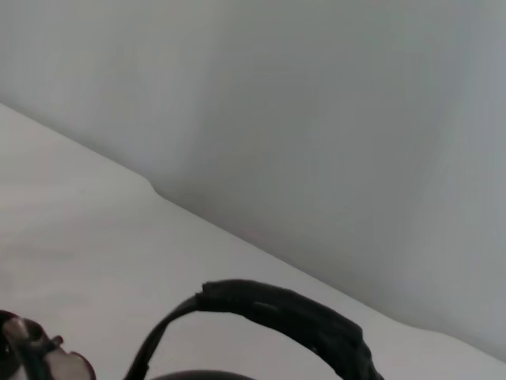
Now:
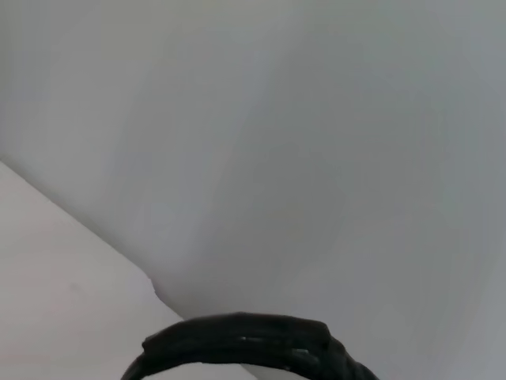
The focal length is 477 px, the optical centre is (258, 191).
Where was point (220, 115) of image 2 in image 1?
[190, 14]
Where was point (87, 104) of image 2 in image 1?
[63, 27]
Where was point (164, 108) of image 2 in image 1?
[136, 17]
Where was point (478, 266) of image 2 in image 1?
[435, 112]
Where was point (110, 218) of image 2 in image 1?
[104, 134]
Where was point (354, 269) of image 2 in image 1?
[329, 138]
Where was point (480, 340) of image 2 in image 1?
[442, 179]
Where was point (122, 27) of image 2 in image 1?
out of view
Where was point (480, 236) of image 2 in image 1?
[435, 84]
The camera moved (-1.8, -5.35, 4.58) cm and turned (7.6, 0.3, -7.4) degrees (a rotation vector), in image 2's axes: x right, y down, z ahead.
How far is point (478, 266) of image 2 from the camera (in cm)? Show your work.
In image 1: (435, 112)
Lens distortion: small
Corrected for the turn = (435, 112) rotated by (-7.6, -0.3, 7.4) degrees = (435, 199)
Disparity in y = 199 - 266 = -67 px
Pixels from centre = 199 - 191 = 8 px
Depth = (focal length * move down - pixels from centre * move ahead) / disparity = (477 * (-5.35) - 8 * 4.58) / (-67) = (-2551.95 - 36.64) / (-67) = -2588.59 / (-67) = 38.6 cm
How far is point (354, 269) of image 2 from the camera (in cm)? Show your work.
In image 1: (329, 138)
Lens distortion: small
Corrected for the turn = (329, 138) rotated by (-7.6, -0.3, 7.4) degrees = (328, 211)
Disparity in y = 211 - 269 = -58 px
Pixels from centre = 211 - 191 = 20 px
Depth = (focal length * move down - pixels from centre * move ahead) / disparity = (477 * (-5.35) - 20 * 4.58) / (-58) = (-2551.95 - 91.6) / (-58) = -2643.55 / (-58) = 45.6 cm
